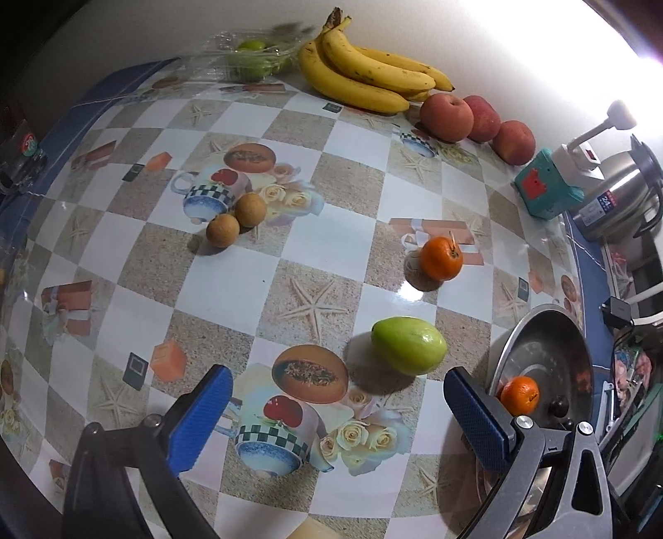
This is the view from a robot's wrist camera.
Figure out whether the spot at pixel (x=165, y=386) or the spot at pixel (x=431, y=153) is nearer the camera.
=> The spot at pixel (x=165, y=386)
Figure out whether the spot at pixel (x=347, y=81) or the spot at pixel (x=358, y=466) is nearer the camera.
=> The spot at pixel (x=358, y=466)
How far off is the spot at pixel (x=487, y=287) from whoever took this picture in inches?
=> About 8.8 inches
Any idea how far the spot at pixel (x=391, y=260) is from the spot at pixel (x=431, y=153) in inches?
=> About 6.6 inches
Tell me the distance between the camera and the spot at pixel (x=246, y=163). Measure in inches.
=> About 8.3 inches
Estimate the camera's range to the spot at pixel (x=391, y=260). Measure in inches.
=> About 8.2 inches
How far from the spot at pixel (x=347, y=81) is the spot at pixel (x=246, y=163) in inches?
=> About 7.0 inches
